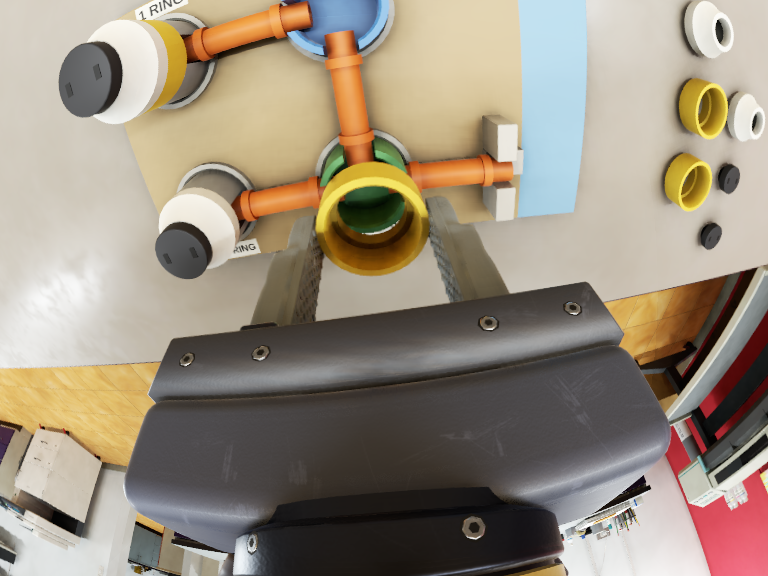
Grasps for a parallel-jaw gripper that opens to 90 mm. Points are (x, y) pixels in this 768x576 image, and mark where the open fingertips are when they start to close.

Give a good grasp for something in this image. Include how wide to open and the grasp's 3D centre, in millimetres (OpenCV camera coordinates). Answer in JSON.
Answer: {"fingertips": [[665, 209], [696, 144]], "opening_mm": 71, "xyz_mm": [275, -102, 227]}

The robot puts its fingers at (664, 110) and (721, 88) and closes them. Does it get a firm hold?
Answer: Yes

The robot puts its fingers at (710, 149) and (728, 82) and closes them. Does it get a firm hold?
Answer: No

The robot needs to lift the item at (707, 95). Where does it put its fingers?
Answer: [[687, 142], [702, 68]]

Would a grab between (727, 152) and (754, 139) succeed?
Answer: No

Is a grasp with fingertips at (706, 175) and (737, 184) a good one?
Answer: Yes

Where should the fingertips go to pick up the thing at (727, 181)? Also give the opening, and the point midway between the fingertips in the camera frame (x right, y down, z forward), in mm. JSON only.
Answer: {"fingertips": [[715, 197], [732, 153]], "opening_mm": 53, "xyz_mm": [355, -117, 225]}

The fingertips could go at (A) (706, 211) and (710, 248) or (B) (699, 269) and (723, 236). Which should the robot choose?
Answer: A

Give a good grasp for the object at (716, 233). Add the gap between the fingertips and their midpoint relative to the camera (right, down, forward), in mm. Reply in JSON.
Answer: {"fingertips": [[695, 250], [718, 213]], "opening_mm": 54, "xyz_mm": [364, -63, 269]}

